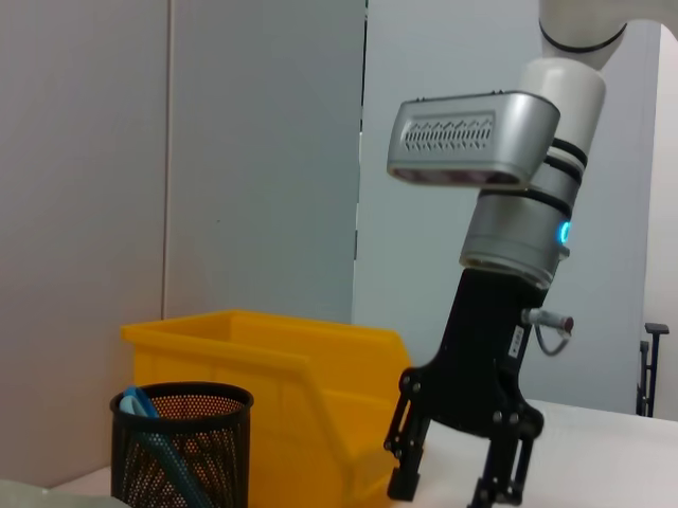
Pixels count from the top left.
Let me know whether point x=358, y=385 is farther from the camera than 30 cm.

Yes

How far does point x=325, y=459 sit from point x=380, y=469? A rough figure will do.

5 cm

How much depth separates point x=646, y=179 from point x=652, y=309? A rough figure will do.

149 cm

